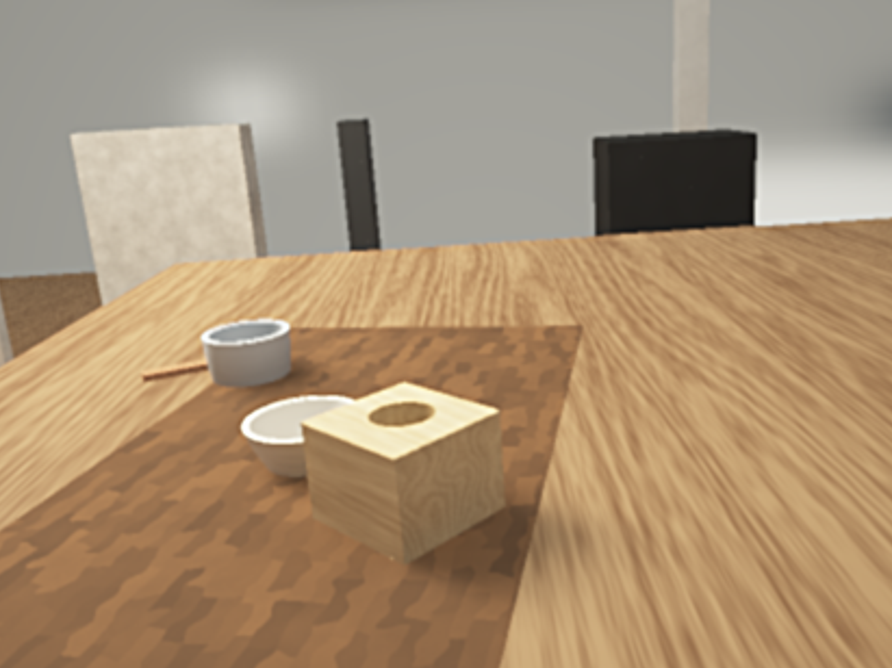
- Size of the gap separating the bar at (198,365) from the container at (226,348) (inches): 0.3
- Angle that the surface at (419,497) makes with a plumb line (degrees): 0
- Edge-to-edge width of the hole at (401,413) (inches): 1.4
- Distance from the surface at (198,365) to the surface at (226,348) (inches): 2.7
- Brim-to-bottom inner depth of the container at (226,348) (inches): 1.2
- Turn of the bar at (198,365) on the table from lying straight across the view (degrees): 25
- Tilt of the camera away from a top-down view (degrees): 74
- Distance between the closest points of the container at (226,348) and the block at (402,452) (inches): 8.3
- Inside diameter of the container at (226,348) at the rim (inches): 2.3
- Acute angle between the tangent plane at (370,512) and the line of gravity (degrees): 0
